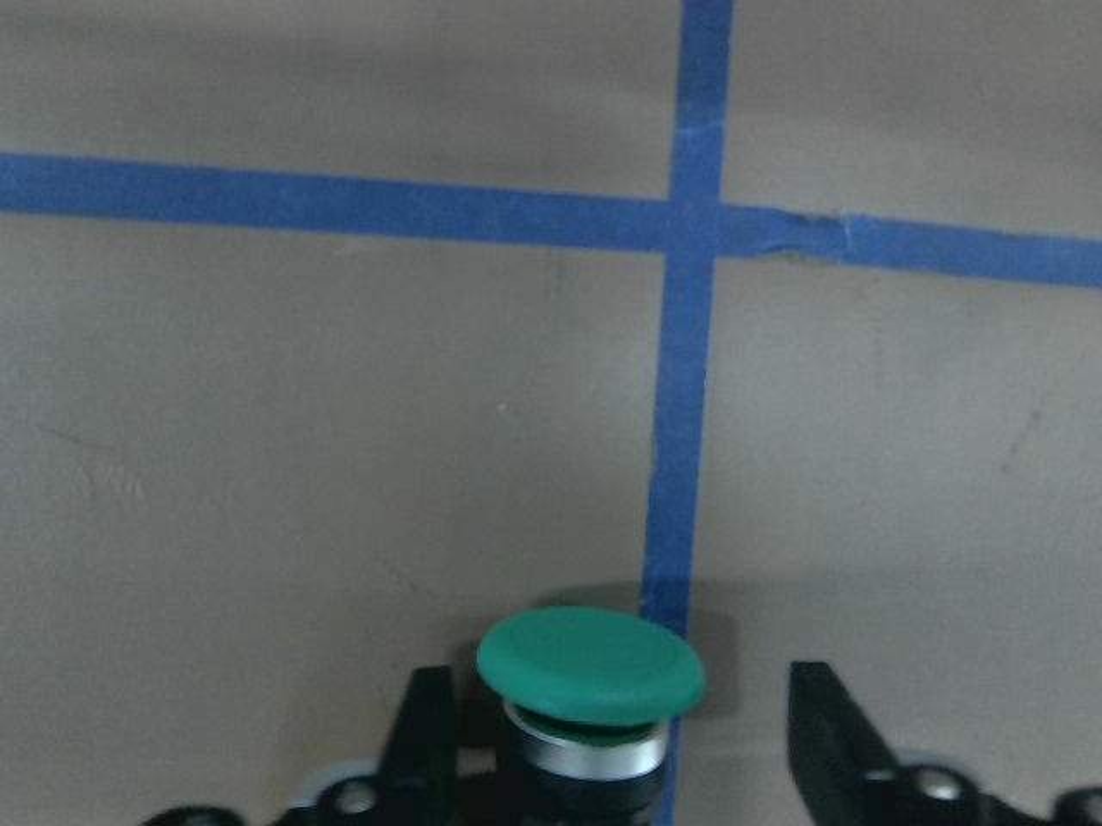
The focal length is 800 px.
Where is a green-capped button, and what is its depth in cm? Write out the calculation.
Position in the image: (591, 666)
Endpoints: (479, 666), (701, 666)
Span in pixels = 701 - 479 = 222 px
Physical span ~ 3.7 cm
Depth = focal length * physical span / span in pixels = 800 * 3.7 / 222 = 13.3 cm
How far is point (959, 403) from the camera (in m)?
0.166
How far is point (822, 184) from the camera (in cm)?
15.8
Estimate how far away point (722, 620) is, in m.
0.163
